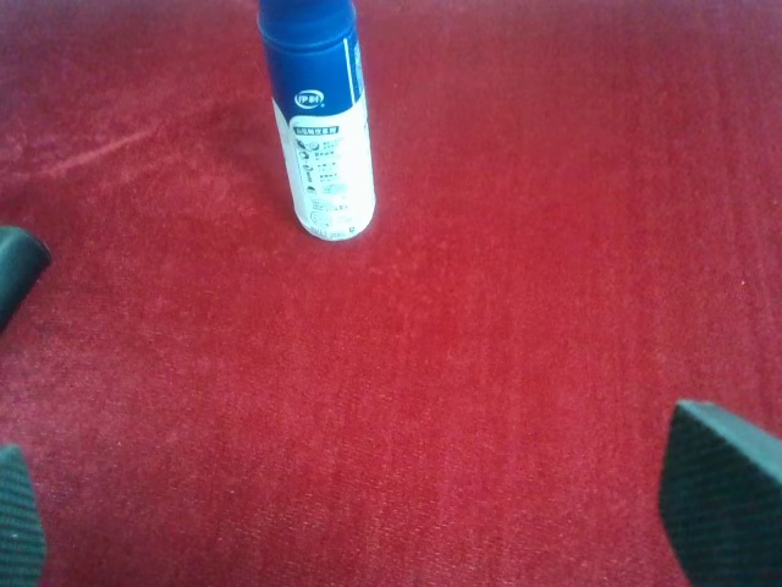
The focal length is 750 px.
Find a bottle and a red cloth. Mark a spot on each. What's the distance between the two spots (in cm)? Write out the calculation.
Bottle: pixel (310, 37), depth ≈ 34.5 cm
Red cloth: pixel (428, 400), depth ≈ 40.7 cm
Difference across the image ≈ 18.3 cm
Depth difference = 40.7 − 34.5 = 6.2 cm
Total distance = √(difference across the image² + depth difference²) = √(18.3² + 6.2²) = 19.3 cm
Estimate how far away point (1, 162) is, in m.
0.509
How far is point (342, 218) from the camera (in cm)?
44.9
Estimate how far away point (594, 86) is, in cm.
53.8
